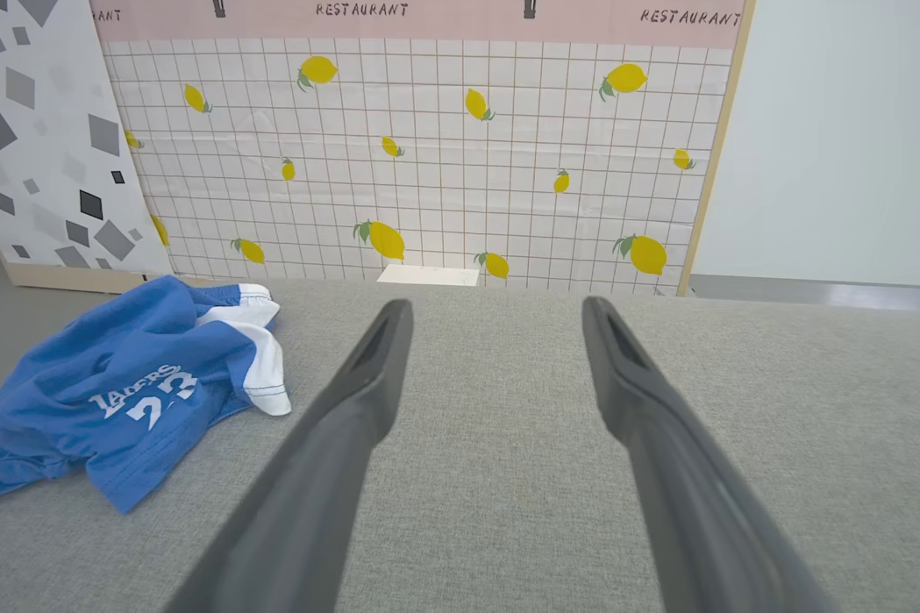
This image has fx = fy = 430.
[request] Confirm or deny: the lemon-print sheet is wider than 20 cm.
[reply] yes
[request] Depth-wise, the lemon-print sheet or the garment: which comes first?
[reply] the garment
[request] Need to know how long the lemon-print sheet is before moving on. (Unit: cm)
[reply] approximately 122.9 cm
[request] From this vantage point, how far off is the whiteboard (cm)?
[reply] approximately 95.9 cm
